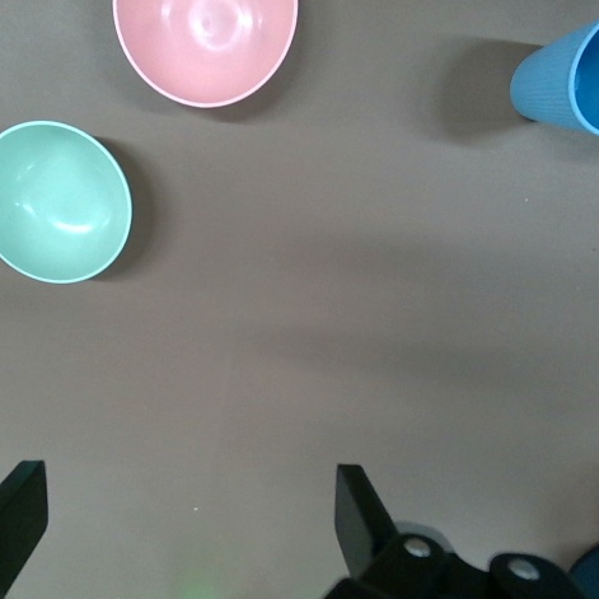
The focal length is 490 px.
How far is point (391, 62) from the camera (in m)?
0.410
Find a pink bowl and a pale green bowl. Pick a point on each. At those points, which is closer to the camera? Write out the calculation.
Pink bowl: pixel (206, 41), depth ~ 40.4 cm
Pale green bowl: pixel (50, 200), depth ~ 45.2 cm
Depths: 40.4 < 45.2
Closer: pink bowl
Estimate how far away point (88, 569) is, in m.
0.615
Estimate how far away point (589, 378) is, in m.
0.497
